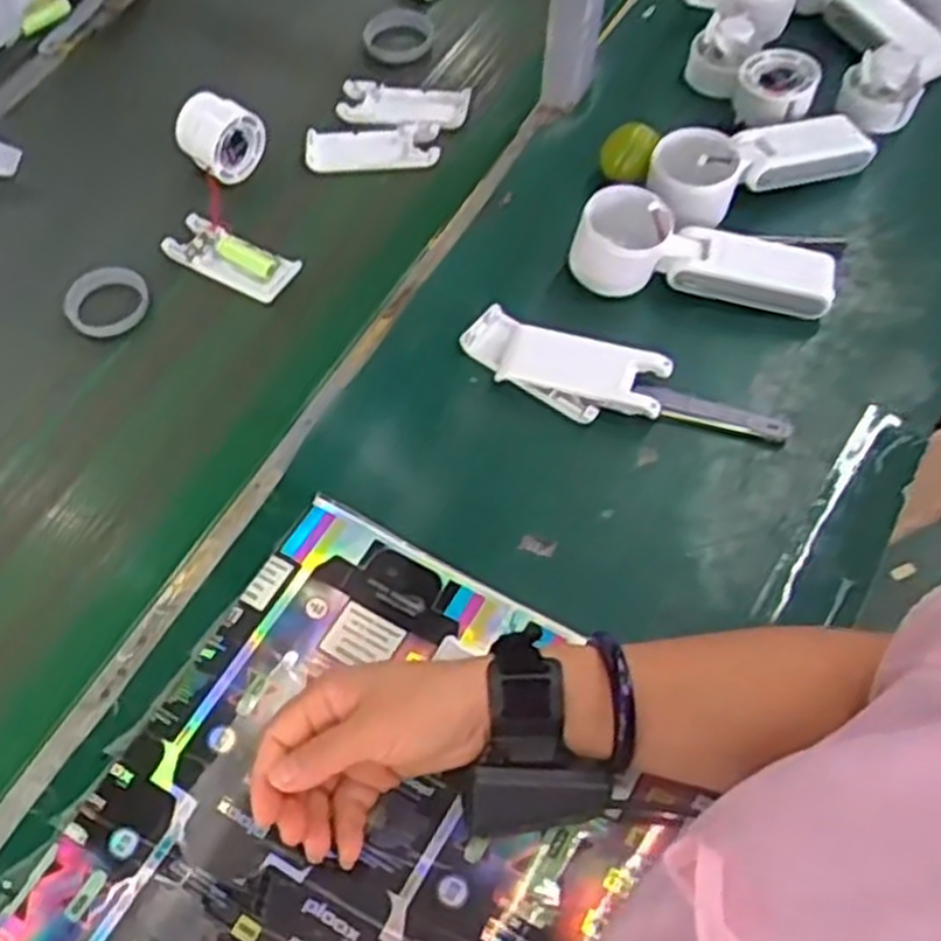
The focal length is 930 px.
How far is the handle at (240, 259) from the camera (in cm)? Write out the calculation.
Edges: (166, 237), (283, 290)
Actual size ≈ 9.8 cm
Size in pixels = √((283 − 166)² + (290 − 237)²) = 128 px
Distance = focal length × actual size ÷ size in pixels = 930 × 9.8 ÷ 128 = 71.2 cm
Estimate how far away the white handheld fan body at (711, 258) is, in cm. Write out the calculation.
Edges: (573, 235), (837, 265)
Actual size ≈ 17.4 cm
Size in pixels = √((837 − 573)² + (265 − 235)²) = 266 px
Distance = focal length × actual size ÷ size in pixels = 930 × 17.4 ÷ 266 = 60.8 cm
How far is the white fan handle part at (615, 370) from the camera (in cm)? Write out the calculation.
Edges: (458, 340), (786, 438)
Actual size ≈ 21.9 cm
Size in pixels = √((786 − 458)² + (438 − 340)²) = 342 px
Distance = focal length × actual size ÷ size in pixels = 930 × 21.9 ÷ 342 = 59.6 cm
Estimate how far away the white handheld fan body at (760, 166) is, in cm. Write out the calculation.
Edges: (645, 181), (873, 159)
Actual size ≈ 15.8 cm
Size in pixels = √((873 − 645)² + (181 − 159)²) = 229 px
Distance = focal length × actual size ÷ size in pixels = 930 × 15.8 ÷ 229 = 64.2 cm
